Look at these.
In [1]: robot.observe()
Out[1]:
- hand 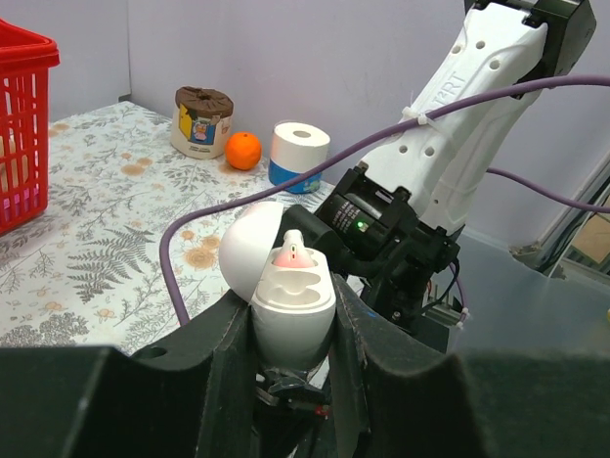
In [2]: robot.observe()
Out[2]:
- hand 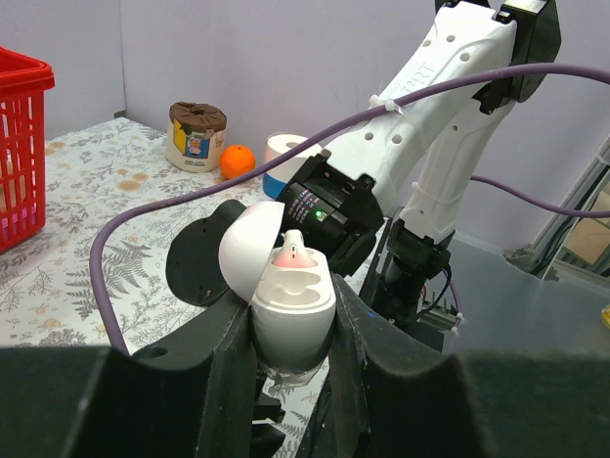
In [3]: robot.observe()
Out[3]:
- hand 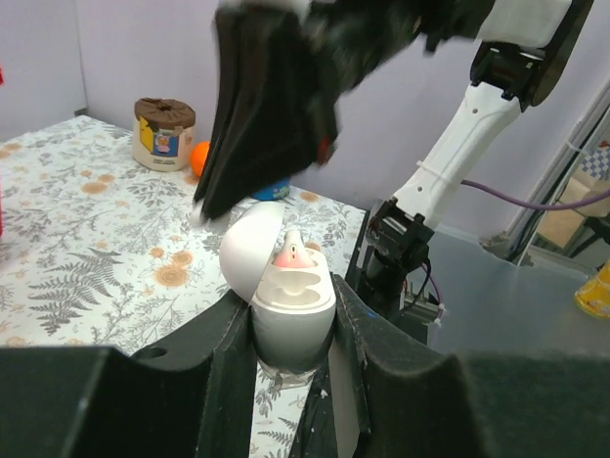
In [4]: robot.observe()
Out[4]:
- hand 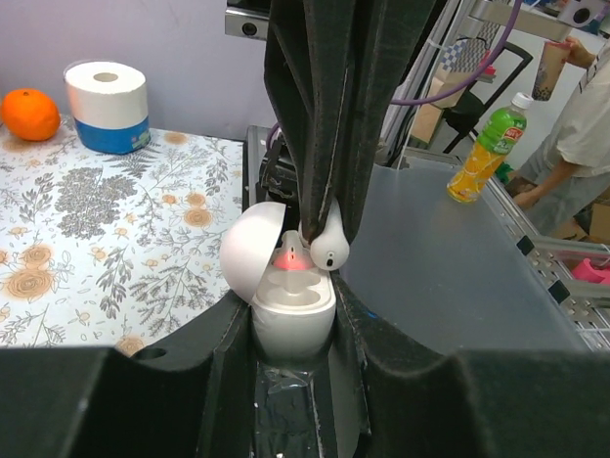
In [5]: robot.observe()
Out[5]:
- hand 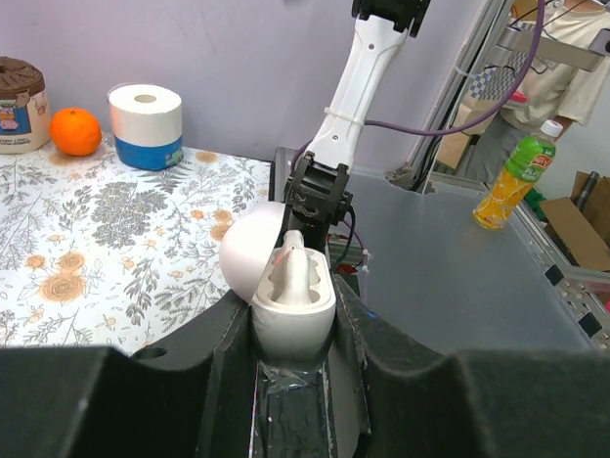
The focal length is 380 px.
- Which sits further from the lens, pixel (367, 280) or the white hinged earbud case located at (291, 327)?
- pixel (367, 280)
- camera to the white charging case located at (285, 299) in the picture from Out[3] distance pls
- approx. 9.9 cm
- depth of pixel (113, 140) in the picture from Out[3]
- approx. 83.2 cm
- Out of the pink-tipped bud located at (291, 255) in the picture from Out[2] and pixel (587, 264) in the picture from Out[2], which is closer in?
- the pink-tipped bud located at (291, 255) in the picture from Out[2]
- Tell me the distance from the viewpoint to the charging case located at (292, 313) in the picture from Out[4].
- approx. 9.5 cm
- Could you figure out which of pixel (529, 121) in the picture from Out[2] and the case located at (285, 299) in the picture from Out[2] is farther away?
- pixel (529, 121) in the picture from Out[2]
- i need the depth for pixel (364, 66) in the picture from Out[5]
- approx. 47.3 cm
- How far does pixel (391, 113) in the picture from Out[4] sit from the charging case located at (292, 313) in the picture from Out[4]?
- approx. 76.4 cm
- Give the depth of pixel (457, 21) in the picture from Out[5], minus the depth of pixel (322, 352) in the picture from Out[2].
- 54.5 cm
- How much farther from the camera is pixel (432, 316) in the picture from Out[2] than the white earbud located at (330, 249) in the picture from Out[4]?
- 47.9 cm
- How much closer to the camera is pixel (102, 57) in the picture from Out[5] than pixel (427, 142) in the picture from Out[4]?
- 30.4 cm
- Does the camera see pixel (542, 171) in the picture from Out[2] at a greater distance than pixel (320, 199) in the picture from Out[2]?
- yep
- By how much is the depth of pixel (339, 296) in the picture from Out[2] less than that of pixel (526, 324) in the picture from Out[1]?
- 50.5 cm
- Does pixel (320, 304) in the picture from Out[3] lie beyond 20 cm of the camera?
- nope
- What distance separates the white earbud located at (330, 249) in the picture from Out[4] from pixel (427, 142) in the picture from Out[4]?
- approx. 93.5 cm
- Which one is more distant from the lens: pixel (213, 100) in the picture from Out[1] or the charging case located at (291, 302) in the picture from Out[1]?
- pixel (213, 100) in the picture from Out[1]
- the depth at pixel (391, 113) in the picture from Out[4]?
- approx. 79.1 cm
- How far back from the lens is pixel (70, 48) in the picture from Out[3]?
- approx. 84.0 cm
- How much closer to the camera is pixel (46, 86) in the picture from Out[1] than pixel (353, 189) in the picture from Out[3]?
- 41.2 cm
